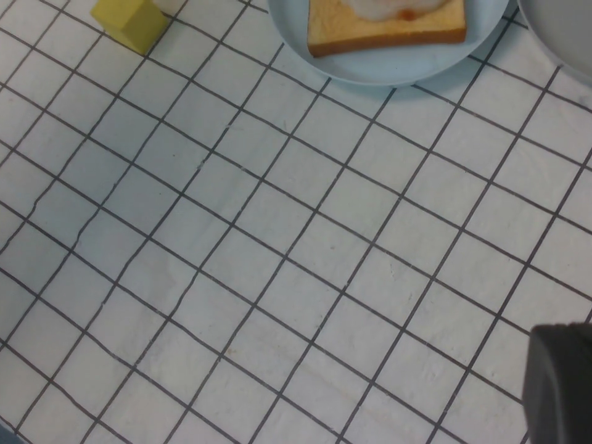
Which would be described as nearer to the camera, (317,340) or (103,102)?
(317,340)

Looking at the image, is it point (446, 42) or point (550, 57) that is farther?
point (446, 42)

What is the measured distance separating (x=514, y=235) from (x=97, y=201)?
311 mm

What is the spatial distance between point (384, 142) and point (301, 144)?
0.206ft

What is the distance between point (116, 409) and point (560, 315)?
30.5 cm

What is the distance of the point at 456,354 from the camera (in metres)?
0.36

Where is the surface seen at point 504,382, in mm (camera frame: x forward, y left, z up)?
(344, -132, -102)

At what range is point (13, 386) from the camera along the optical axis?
419 mm

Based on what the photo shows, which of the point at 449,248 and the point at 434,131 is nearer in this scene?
the point at 449,248

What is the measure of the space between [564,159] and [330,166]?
16.5 cm

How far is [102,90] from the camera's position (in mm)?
476

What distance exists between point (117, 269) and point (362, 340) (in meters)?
0.19

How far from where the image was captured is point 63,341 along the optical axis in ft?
1.38

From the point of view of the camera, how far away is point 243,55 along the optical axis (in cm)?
45.6

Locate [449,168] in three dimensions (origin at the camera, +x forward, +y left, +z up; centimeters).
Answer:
(39.2, -11.0, 3.9)

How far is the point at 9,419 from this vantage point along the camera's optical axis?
1.353 feet

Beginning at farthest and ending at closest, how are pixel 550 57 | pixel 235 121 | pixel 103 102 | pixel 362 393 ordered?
pixel 103 102 > pixel 235 121 > pixel 550 57 > pixel 362 393

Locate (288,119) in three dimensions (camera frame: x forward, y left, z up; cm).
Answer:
(43.1, 0.6, 7.8)

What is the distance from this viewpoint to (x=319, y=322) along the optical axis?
0.38 metres

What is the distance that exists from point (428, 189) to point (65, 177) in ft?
0.93

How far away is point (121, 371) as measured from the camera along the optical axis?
0.40m

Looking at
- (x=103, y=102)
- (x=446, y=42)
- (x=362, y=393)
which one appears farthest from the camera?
(x=103, y=102)

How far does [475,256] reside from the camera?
0.37 m
